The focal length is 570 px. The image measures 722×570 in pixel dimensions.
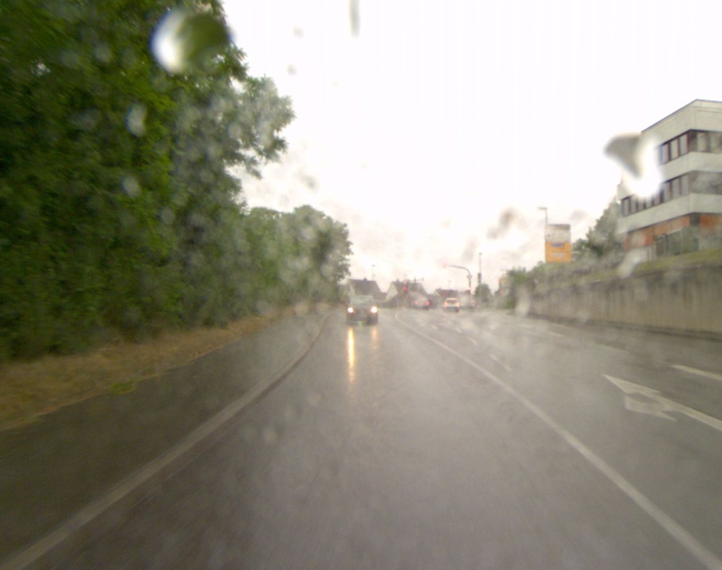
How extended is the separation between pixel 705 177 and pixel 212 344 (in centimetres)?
4607

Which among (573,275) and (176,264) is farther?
(573,275)

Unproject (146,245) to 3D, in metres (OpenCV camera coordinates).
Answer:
(-4.43, -0.81, 12.88)

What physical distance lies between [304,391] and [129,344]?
4.16 meters

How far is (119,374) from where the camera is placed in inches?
407

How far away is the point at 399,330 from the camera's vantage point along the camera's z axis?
24362 millimetres

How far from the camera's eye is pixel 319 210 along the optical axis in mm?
57641

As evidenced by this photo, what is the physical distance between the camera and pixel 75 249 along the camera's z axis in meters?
10.0

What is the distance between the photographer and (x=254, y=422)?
790 centimetres

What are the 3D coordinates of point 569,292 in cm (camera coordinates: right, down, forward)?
(1257, 45, 3268)

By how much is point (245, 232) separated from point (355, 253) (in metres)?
48.7

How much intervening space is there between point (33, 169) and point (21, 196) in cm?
59

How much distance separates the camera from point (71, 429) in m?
7.26

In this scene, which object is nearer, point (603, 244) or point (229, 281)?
point (229, 281)

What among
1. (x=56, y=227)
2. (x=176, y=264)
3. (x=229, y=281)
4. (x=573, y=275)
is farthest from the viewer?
(x=573, y=275)

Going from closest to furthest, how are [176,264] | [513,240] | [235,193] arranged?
1. [176,264]
2. [235,193]
3. [513,240]

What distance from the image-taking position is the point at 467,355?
14545 millimetres

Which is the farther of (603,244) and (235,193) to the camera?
(603,244)

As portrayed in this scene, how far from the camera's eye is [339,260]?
2647 inches

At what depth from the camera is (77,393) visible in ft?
28.7

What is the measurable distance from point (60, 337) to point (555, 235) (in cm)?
3547

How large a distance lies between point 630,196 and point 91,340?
163ft

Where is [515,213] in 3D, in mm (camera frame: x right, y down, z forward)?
(11193, -5094, 39776)
